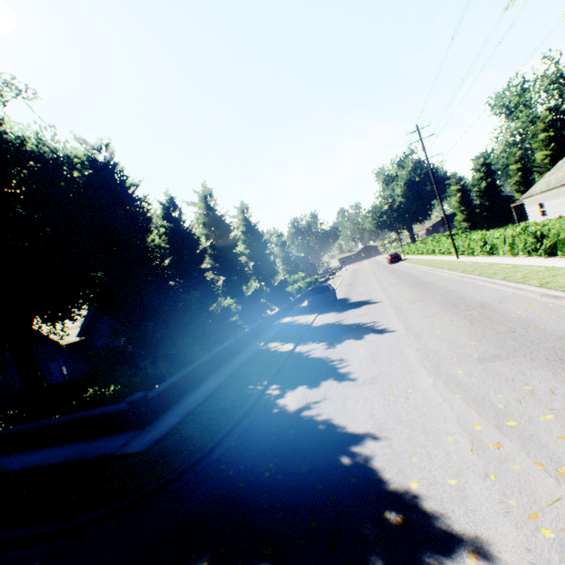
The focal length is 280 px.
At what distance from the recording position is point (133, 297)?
10.8 m

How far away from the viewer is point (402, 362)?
23.8 feet

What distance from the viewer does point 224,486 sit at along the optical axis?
4.61 meters

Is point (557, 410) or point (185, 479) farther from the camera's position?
point (185, 479)

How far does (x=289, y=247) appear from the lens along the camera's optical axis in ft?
235

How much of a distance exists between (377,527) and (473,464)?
1471 mm

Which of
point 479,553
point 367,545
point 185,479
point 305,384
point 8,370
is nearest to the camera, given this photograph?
point 479,553

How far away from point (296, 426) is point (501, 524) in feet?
11.7

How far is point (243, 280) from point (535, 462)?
17443 mm

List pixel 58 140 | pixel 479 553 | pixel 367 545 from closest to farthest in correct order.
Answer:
pixel 479 553, pixel 367 545, pixel 58 140

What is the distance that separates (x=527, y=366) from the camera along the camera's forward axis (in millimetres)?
5316

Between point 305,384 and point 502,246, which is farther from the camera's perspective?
point 502,246

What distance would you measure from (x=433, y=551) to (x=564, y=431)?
243cm

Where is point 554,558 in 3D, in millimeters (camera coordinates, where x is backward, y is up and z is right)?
(-2387, -2331, 2301)

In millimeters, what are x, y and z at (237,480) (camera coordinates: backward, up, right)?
(-4660, -3269, -735)

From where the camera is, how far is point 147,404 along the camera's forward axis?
8.52m

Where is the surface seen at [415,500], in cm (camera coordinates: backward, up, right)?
(-331, -256, 156)

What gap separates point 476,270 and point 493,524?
16384mm

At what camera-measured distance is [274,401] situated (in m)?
7.39

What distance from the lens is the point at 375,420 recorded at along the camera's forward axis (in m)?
5.13

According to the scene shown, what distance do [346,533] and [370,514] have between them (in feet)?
1.18

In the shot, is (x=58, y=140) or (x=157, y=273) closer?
(x=157, y=273)

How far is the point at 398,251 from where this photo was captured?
6619 cm
